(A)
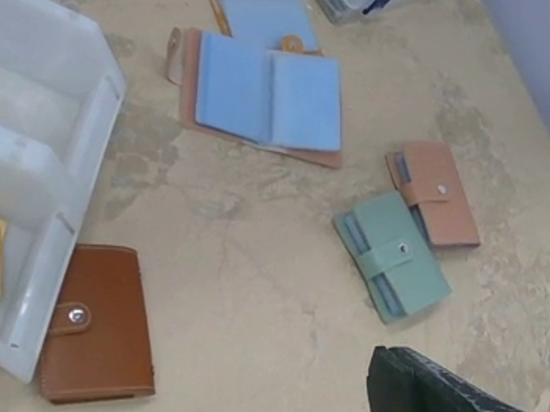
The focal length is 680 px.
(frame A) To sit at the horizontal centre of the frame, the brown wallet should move right.
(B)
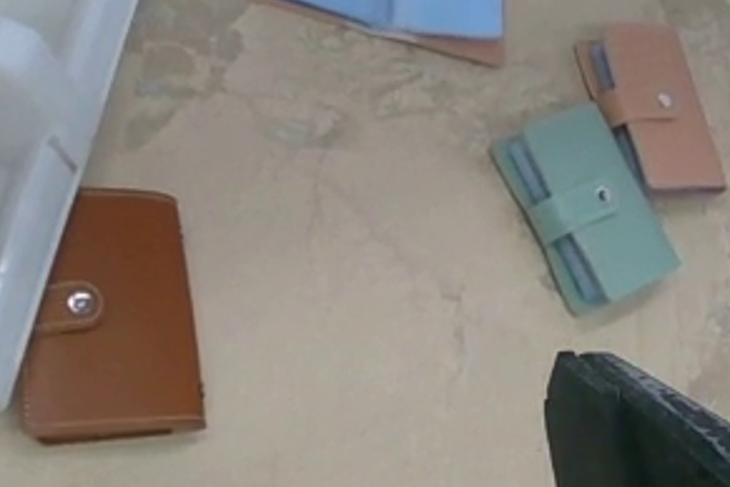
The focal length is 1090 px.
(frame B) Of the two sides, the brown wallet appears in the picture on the left.
